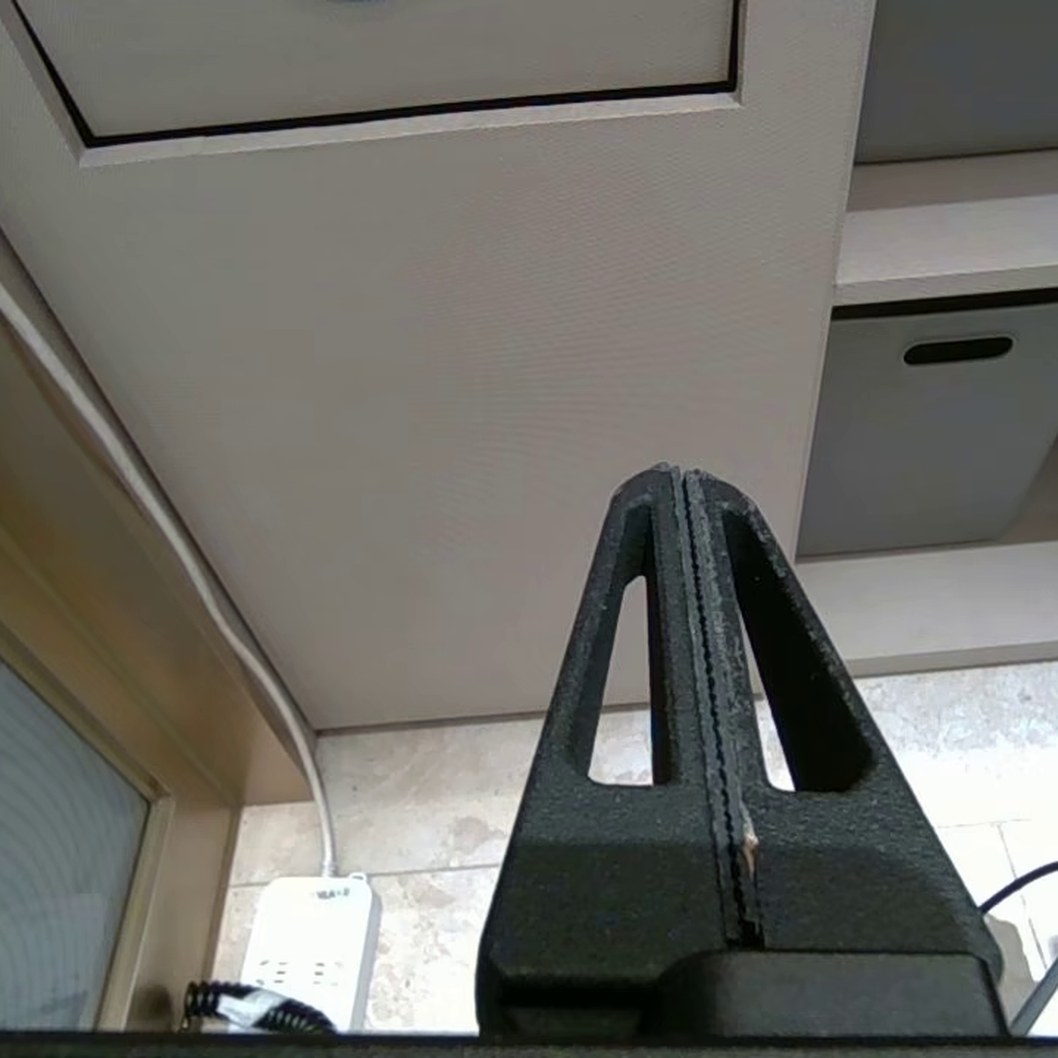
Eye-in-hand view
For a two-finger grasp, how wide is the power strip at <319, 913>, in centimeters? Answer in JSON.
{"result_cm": 9.4}
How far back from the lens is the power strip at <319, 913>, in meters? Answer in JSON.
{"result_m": 0.709}
